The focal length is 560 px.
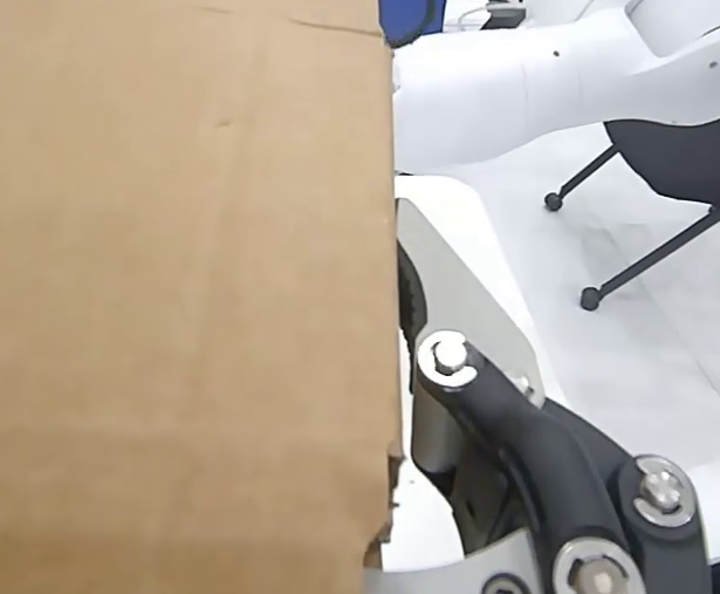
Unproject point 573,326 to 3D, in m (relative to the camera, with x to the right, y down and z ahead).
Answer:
(0.550, 0.076, 1.449)

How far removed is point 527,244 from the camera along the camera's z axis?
1666mm

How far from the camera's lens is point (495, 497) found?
0.082 meters

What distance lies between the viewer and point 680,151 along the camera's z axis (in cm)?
132.1

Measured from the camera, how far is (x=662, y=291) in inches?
61.43

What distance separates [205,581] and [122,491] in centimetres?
1.2

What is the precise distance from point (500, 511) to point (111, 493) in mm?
50

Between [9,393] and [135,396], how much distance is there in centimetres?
1.4

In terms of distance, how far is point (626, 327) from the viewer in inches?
57.32

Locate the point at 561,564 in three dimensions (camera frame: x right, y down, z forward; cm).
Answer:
(2.2, 2.9, 6.5)

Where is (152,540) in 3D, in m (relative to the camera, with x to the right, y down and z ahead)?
(-0.020, 0.023, 0.057)

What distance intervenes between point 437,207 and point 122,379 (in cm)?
60.6

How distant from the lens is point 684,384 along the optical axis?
1340mm

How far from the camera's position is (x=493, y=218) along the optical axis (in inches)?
68.68

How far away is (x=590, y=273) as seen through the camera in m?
1.597

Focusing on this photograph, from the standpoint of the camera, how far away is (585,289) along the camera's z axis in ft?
4.867
